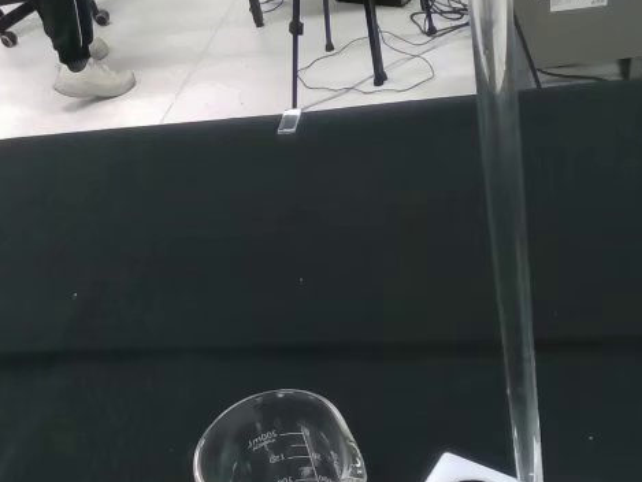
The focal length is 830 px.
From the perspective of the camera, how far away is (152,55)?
3021 mm

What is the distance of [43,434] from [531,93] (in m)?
0.505

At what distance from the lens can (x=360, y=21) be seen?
298.7 cm

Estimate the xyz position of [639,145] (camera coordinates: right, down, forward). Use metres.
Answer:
(0.253, -0.076, 0.663)

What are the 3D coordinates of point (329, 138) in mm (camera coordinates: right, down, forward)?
(8, -94, 767)

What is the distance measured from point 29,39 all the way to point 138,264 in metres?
2.991

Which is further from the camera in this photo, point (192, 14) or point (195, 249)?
point (192, 14)

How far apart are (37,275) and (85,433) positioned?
195 millimetres

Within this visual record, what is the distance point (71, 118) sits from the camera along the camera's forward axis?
2.684 metres

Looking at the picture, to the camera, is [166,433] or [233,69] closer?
[166,433]

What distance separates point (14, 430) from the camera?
1.751ft

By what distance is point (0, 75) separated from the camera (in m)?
3.083

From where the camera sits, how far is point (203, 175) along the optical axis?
754 mm

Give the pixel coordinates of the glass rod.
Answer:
[505,229]

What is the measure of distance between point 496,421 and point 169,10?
3154mm

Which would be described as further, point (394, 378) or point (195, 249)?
point (195, 249)

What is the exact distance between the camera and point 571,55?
2.200 m

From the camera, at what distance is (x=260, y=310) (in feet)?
1.920
